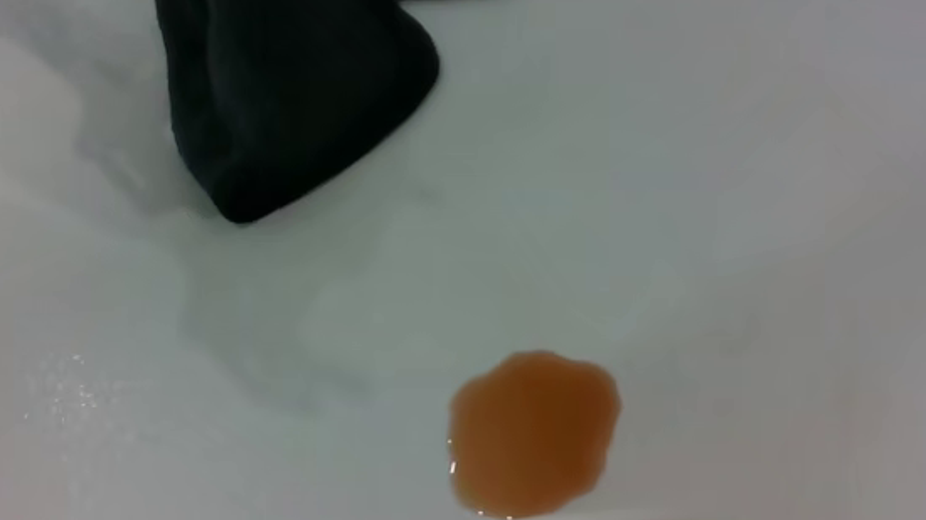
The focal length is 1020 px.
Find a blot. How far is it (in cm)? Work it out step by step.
Pixel: (534, 419)
Endpoints: (533, 352), (533, 515)
Apparent span = 515 − 352 = 163 px
True span ≈ 4.8 cm
Depth = focal length × true span / apparent span = 1020 × 4.8 / 163 = 30.0 cm
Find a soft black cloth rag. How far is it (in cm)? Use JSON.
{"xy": [298, 61], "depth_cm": 35.6}
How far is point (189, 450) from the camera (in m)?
0.303
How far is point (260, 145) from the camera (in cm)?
33.7
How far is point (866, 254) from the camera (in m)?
0.298
